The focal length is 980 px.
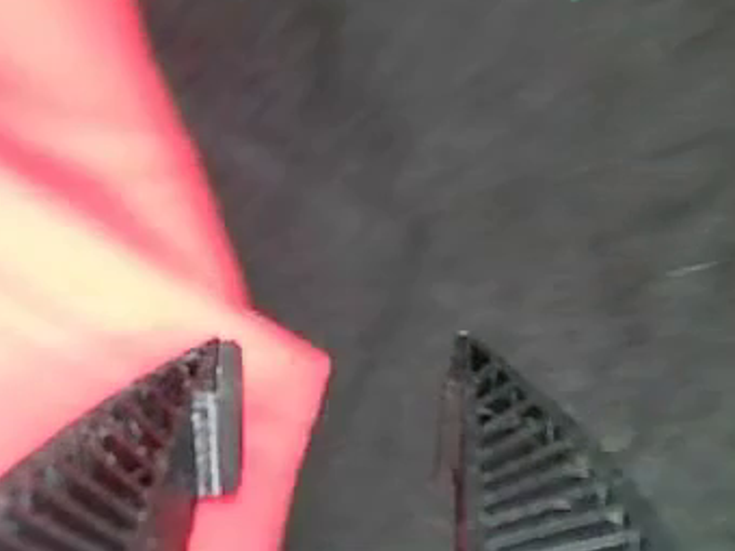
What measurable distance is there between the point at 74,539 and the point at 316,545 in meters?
0.10

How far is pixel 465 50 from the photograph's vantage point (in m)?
0.18

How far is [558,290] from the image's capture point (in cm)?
17.8

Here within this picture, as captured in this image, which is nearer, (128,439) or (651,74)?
(128,439)

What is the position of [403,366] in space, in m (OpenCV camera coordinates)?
(0.006, 0.016, 0.182)

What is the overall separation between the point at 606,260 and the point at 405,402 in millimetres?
44

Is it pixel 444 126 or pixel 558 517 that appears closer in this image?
pixel 558 517

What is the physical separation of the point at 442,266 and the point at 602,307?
2.8 cm

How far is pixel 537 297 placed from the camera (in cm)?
17.8

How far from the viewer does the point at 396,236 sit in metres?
0.18

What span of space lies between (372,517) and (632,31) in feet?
0.32

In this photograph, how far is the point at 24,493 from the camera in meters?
0.10

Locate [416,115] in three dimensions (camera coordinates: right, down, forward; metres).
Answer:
(0.009, -0.029, 0.179)

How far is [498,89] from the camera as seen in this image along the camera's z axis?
17.5cm

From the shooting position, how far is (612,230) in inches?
6.90

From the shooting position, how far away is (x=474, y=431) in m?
0.11

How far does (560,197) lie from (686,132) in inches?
0.90

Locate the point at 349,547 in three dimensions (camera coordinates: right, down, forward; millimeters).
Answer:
(-4, 50, 187)

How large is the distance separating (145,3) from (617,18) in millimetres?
90

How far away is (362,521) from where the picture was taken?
7.32 inches
